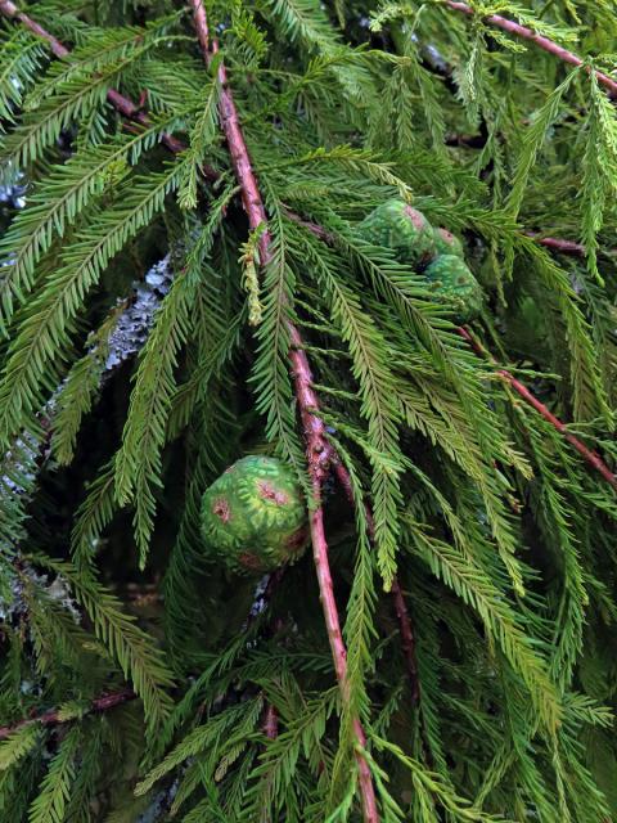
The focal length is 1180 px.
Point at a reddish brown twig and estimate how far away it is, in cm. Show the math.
Pixel: (393, 592)
Edges: (334, 455), (419, 695)
Size in pixels = √((419 - 334)² + (695 - 455)²) = 255 px
True size ≈ 6.2 cm
Depth = focal length × true size / size in pixels = 1180 × 6.2 / 255 = 28.7 cm
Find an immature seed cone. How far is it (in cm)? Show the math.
Pixel: (255, 516)
Edges: (250, 572), (260, 457)
Size in pixels = √((260 - 250)² + (572 - 457)²) = 115 px
True size ≈ 2.6 cm
Depth = focal length × true size / size in pixels = 1180 × 2.6 / 115 = 26.7 cm
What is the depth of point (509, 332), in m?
0.368
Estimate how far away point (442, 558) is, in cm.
26.5
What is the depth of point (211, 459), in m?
0.329
